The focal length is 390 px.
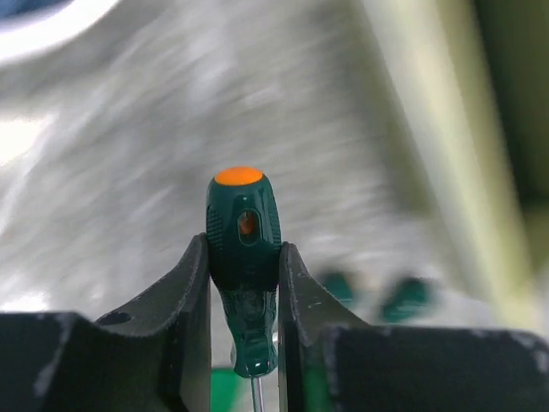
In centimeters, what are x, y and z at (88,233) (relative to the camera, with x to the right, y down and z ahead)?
(-12.1, 1.8, 25.0)

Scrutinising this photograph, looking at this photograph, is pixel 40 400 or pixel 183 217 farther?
pixel 183 217

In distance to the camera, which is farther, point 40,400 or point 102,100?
point 102,100

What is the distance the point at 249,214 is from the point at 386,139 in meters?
0.27

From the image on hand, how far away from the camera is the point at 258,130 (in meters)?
0.30

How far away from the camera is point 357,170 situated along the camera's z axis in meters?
0.35

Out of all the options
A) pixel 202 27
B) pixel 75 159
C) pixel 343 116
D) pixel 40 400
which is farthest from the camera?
pixel 343 116

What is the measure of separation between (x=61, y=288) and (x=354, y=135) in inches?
10.23

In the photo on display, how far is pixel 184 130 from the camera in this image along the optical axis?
0.896 feet

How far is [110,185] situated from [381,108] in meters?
0.24

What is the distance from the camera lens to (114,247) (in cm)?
25.9

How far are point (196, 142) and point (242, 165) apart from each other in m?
0.04

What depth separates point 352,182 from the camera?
0.35 m

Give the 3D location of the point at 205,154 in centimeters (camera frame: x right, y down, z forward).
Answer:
(-5.0, -3.8, 28.3)

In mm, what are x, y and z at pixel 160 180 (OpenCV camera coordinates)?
(-79, -18, 269)

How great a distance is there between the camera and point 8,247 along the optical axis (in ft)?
0.75

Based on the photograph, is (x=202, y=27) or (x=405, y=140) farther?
(x=405, y=140)

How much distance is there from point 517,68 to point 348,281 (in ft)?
0.70

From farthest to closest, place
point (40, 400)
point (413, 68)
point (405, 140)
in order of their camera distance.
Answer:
point (405, 140)
point (413, 68)
point (40, 400)

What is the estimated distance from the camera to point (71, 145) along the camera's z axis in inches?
9.43

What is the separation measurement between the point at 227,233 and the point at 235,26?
20.9cm

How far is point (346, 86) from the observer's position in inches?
13.32

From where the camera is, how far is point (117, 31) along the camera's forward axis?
0.24 meters
